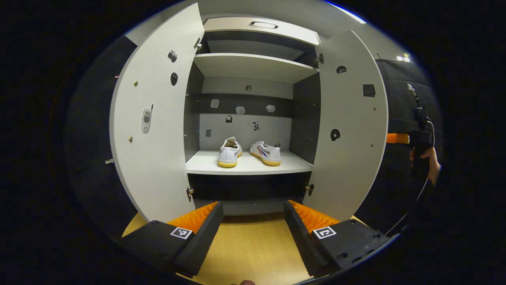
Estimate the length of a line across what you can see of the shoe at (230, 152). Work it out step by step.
Real span ≈ 6.9 cm
Opposite edges: (220, 147), (238, 157)
Span in pixels = √((238 - 220)² + (157 - 147)²) = 21 px
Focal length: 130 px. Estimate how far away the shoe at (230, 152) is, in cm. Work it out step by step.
Distance = focal length × real span / span in pixels = 130 × 6.9 / 21 = 42.7 cm
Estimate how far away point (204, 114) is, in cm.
59.6
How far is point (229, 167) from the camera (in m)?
0.41
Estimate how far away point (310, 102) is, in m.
0.48
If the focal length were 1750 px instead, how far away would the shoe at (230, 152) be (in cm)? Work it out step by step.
Distance = focal length × real span / span in pixels = 1750 × 6.9 / 21 = 575.0 cm
